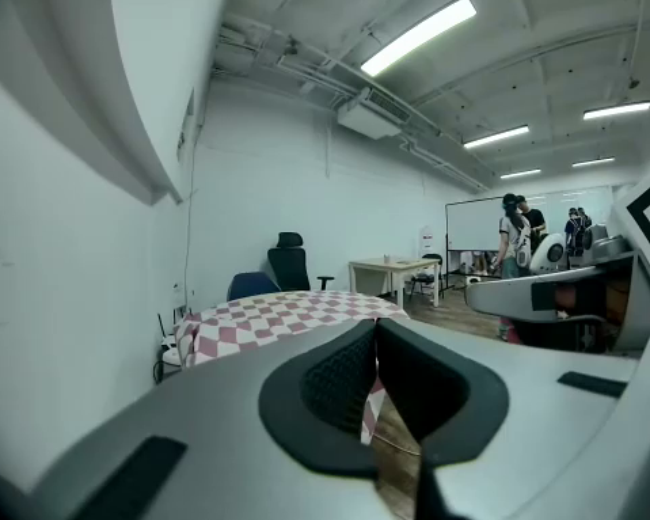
The picture puts the surface at [386, 251] at a depth of 342 cm.
The camera is separated from the surface at [221, 155] by 202 cm.
Out of the surface at [342, 215] and the surface at [276, 189], closest to the camera is the surface at [276, 189].
The camera is separated from the surface at [489, 65] by 131 cm.
From the camera's viewpoint, the closer of the surface at [440, 291] and the surface at [249, 105] is the surface at [249, 105].
